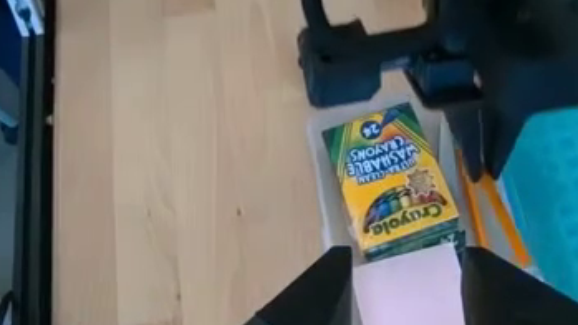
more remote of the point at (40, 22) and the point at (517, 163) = point at (40, 22)
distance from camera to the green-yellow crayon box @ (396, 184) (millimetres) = 375
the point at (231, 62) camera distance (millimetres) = 472
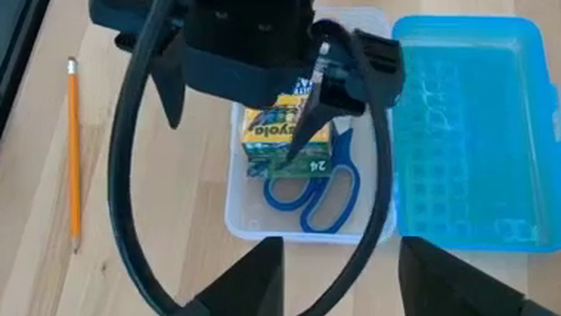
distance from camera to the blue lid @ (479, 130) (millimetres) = 429
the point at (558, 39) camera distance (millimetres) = 473
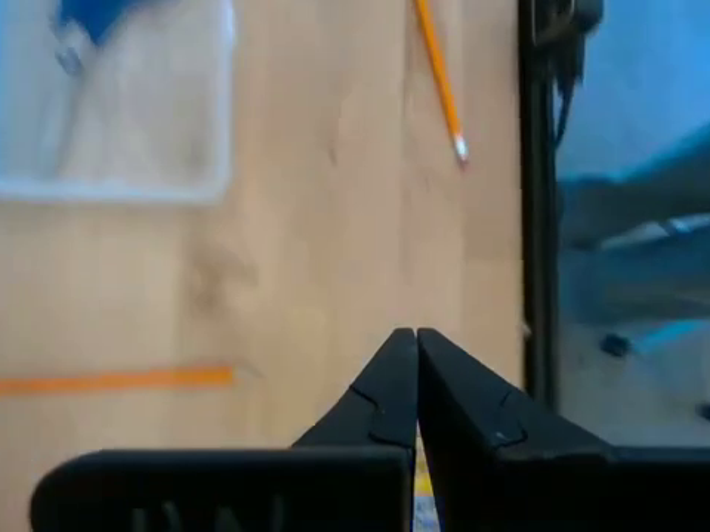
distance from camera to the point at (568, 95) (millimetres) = 347
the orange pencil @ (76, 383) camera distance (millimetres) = 276
